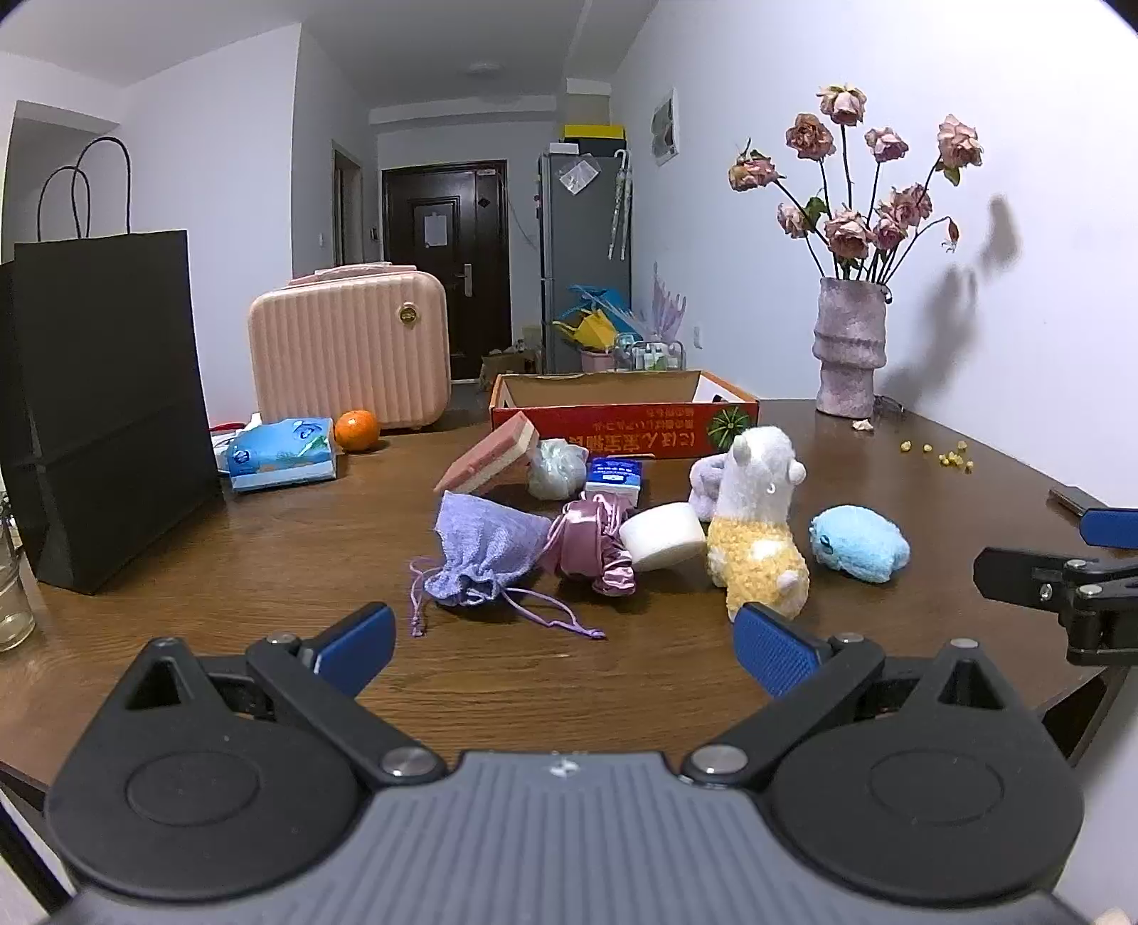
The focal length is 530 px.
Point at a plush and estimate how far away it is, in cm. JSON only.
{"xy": [855, 541], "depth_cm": 37.1}
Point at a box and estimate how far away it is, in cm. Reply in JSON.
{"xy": [666, 415], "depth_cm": 62.2}
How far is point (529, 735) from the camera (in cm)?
25.5
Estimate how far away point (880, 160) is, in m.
0.580
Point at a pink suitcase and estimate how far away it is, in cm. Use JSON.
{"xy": [346, 339], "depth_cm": 70.8}
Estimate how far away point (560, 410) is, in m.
0.610
